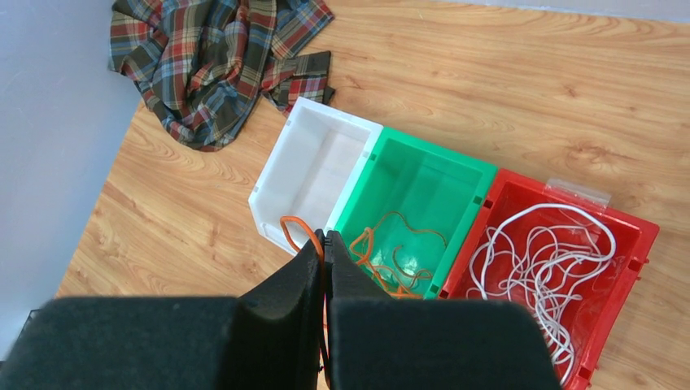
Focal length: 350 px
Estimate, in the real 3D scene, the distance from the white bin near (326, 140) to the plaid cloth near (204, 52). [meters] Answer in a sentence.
The segment joining the white bin near (326, 140) and the plaid cloth near (204, 52) has a length of 0.274 m.

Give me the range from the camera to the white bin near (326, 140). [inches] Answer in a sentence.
The white bin near (326, 140) sits 18.9 in from the camera.

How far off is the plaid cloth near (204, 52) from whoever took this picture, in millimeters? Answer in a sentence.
Seen from the camera, the plaid cloth near (204, 52) lies at a depth of 571 mm.

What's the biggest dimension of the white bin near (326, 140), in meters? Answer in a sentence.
The estimated length of the white bin near (326, 140) is 0.186 m.

